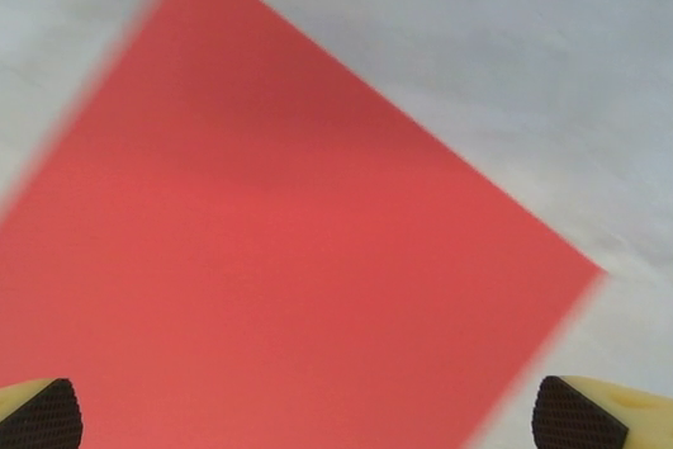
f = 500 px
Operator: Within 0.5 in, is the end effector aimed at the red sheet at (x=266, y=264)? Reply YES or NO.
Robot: NO
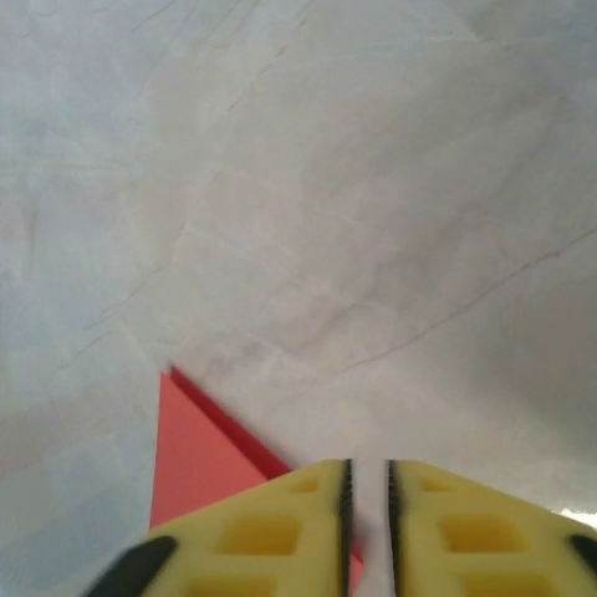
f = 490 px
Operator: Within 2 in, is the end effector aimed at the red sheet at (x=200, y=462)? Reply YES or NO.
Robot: NO
